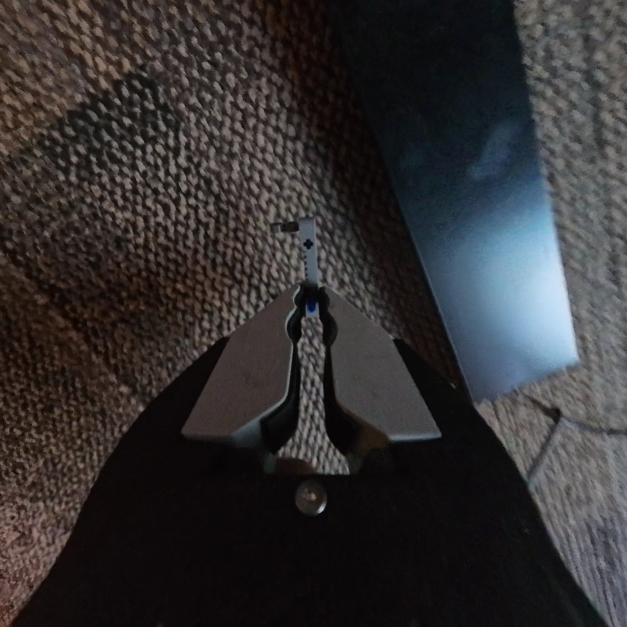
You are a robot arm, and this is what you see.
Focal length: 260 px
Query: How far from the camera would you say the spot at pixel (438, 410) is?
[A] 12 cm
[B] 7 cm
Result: B
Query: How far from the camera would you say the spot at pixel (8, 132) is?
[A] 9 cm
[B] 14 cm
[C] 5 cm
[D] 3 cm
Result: B
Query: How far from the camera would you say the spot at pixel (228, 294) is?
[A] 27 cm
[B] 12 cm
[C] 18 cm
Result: C
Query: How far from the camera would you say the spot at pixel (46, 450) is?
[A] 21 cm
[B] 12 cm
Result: A
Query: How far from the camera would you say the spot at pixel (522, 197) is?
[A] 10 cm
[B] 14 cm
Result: B
